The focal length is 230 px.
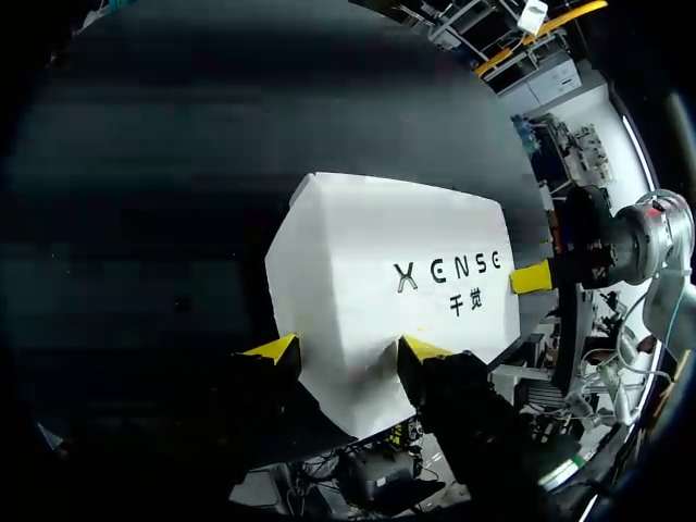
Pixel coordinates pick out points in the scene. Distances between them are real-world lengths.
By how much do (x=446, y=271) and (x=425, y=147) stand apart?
0.150 meters

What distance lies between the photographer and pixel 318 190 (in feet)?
0.354

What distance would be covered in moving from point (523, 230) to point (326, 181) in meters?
0.373

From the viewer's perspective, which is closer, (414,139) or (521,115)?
(414,139)

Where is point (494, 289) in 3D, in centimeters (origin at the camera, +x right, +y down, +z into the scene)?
(11.9, 2.8, 16.1)

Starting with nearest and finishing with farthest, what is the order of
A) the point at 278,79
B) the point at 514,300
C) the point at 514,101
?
the point at 278,79 → the point at 514,300 → the point at 514,101

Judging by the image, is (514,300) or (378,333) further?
(514,300)

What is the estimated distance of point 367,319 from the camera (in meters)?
0.106

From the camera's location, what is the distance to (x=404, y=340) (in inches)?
4.13

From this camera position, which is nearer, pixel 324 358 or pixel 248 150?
pixel 324 358

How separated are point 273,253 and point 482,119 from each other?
45.1 cm

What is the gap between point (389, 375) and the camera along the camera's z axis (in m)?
0.107

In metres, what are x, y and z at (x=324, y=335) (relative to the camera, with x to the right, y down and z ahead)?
(-0.012, 0.038, 0.104)

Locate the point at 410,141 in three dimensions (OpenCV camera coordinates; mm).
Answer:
(61, -115, 206)

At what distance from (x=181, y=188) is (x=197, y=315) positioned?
0.077 meters

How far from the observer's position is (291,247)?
0.116 metres

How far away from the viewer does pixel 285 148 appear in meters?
0.145

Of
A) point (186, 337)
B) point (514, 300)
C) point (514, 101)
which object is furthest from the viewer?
point (514, 101)

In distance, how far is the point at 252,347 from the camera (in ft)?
0.379

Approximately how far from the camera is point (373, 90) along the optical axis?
200mm

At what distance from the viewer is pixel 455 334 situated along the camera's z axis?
0.433 ft

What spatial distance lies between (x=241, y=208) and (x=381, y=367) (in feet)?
0.390

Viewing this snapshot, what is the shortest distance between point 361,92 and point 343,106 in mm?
38
